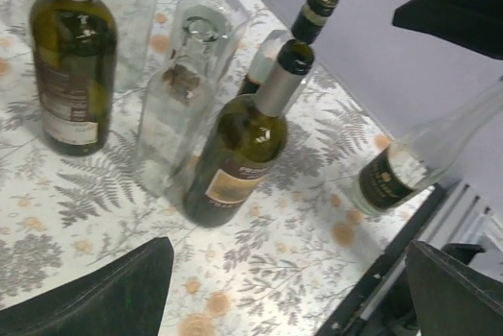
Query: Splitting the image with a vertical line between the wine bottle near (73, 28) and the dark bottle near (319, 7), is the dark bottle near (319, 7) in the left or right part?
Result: Right
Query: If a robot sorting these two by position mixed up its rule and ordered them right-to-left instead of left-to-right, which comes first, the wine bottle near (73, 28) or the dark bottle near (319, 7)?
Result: The dark bottle
